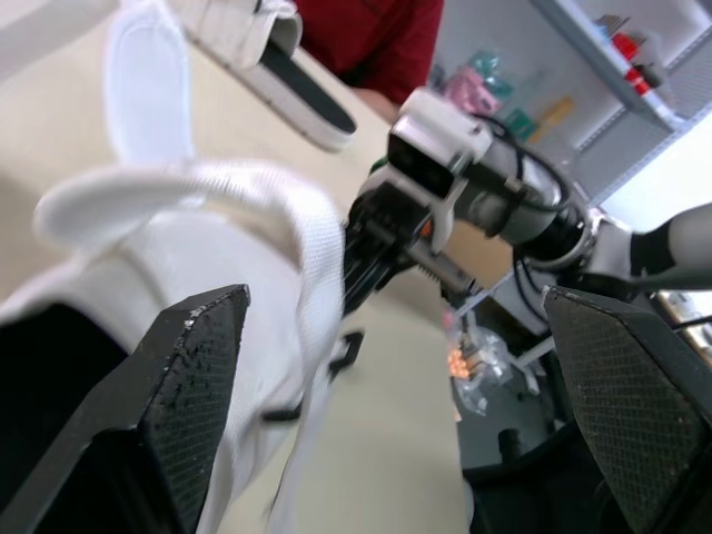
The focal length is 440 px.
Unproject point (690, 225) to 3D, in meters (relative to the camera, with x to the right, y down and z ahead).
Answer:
(0.244, -0.032, 0.316)

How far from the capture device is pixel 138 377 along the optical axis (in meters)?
0.061

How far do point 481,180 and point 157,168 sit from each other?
0.169 metres

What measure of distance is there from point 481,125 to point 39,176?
0.209 metres

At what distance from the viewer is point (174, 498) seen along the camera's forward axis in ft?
0.208

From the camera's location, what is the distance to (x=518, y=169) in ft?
0.956

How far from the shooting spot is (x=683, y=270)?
1.041ft

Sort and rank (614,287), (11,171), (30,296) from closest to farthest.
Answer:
(30,296), (11,171), (614,287)

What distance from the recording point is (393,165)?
25.0cm

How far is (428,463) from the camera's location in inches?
9.79

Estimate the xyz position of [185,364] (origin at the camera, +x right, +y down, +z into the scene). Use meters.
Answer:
(-0.027, 0.015, 0.068)

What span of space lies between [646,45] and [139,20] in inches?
62.99

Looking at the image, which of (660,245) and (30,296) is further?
(660,245)

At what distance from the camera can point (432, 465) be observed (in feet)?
0.818

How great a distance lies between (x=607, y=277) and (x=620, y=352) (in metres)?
0.316

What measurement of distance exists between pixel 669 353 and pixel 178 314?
0.259 ft

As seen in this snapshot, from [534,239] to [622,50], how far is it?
131.7cm

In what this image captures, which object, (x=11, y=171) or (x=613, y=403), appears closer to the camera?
(x=613, y=403)

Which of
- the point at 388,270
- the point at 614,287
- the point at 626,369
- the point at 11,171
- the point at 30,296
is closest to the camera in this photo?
the point at 626,369

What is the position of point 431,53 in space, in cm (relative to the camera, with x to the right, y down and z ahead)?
(15.0, -43.5, 88.0)

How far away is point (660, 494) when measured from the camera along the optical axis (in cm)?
6.3

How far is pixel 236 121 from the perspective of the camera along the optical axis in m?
0.361

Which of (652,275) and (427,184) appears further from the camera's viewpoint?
(652,275)
